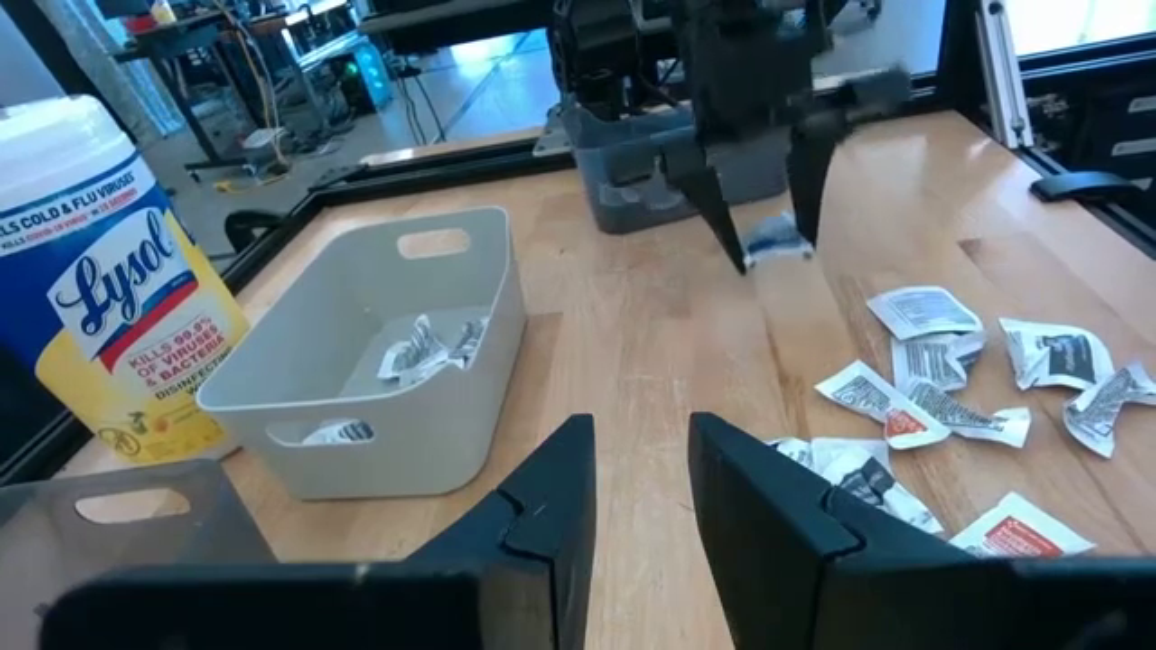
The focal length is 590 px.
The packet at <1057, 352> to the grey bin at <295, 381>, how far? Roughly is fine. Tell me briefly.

Roughly 0.43 metres.

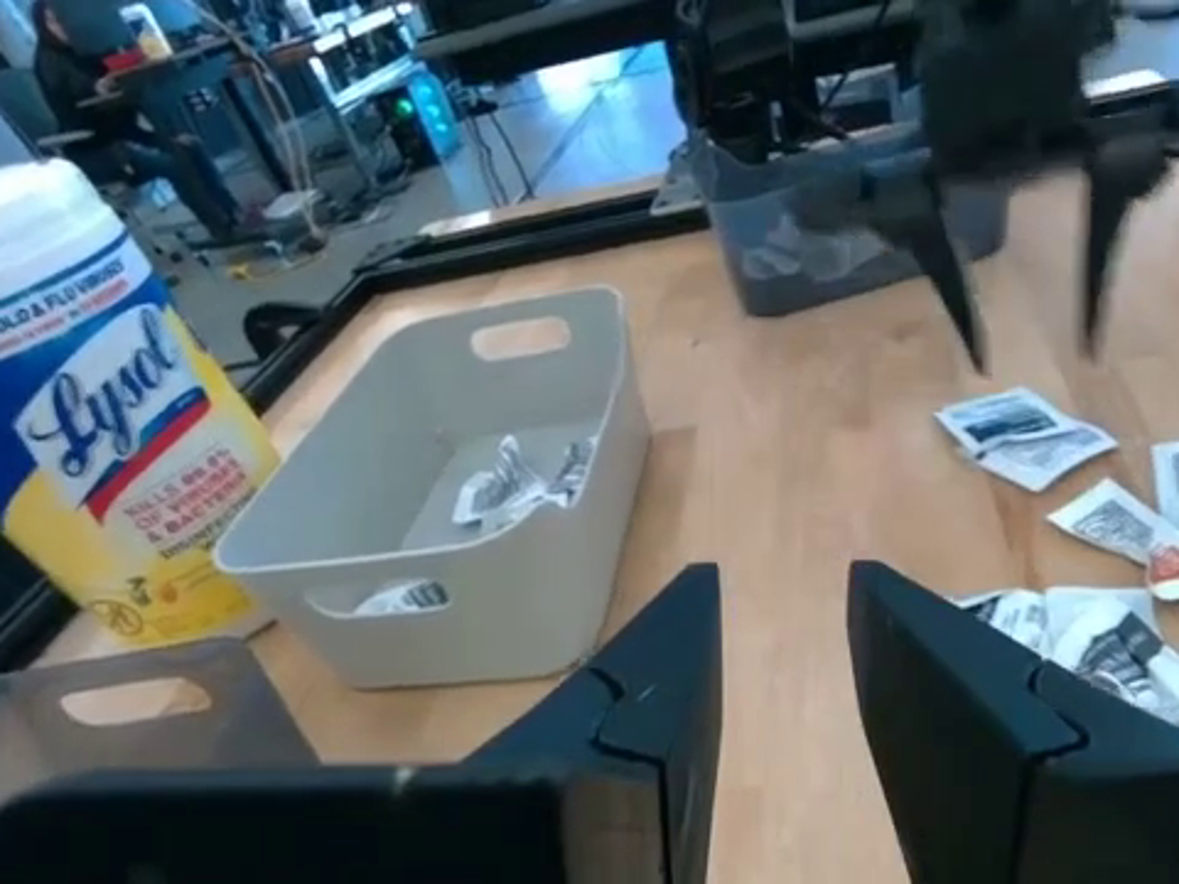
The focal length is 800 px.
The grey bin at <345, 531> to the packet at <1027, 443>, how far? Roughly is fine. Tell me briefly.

Roughly 0.32 metres.

